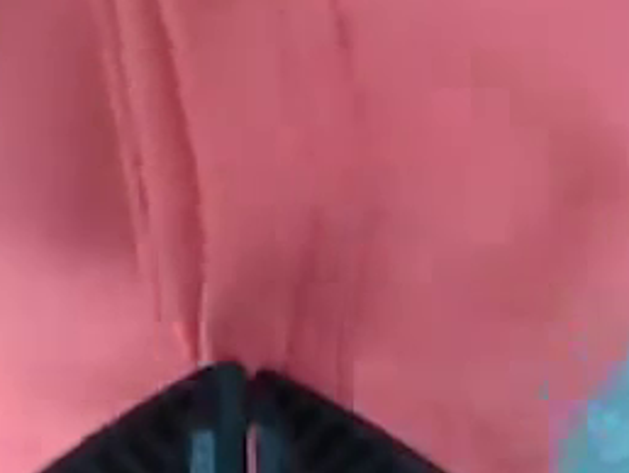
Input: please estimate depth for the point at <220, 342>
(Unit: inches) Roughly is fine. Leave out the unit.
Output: 5
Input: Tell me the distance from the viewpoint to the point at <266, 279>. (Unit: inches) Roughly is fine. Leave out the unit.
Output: 5
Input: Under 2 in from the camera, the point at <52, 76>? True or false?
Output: false
